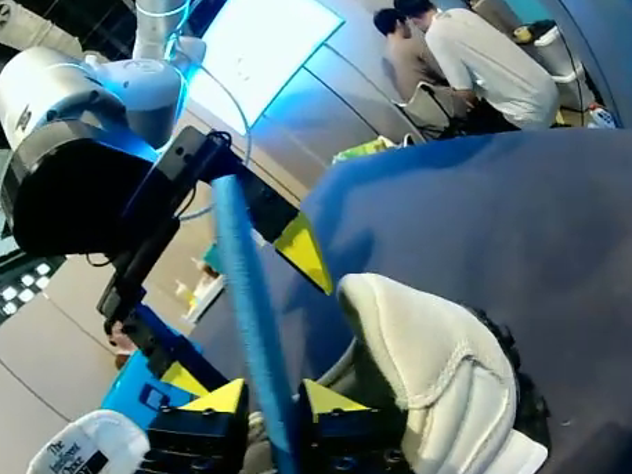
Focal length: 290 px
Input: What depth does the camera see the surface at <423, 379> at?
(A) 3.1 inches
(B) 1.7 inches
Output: A
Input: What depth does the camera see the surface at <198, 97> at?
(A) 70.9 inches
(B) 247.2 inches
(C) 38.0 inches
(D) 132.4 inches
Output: A
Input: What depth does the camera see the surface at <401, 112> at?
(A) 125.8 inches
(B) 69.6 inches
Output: B
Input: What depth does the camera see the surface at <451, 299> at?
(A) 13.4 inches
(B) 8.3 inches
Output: B
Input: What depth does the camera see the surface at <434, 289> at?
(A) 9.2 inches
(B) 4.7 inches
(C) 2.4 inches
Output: A
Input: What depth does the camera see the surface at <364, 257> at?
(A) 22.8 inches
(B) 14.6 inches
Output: B
